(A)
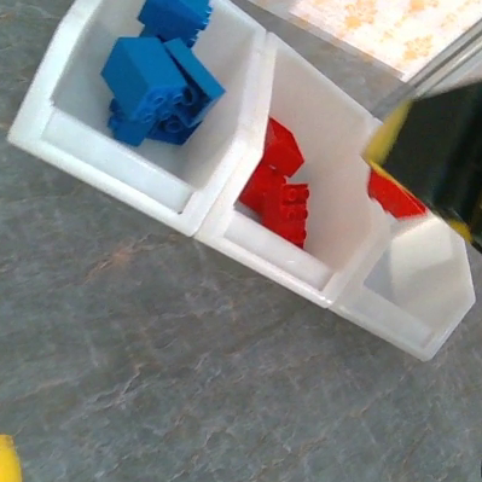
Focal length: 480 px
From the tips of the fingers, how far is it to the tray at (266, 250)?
I estimate 24.1 centimeters.
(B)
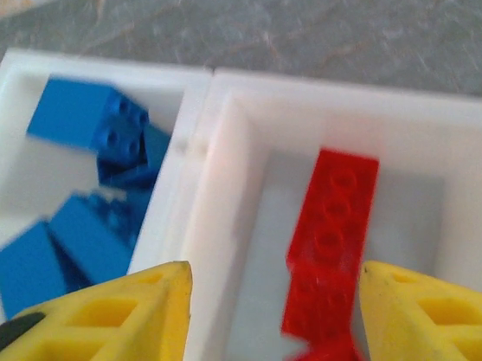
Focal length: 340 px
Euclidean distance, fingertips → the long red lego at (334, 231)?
It's 6.5 centimeters.
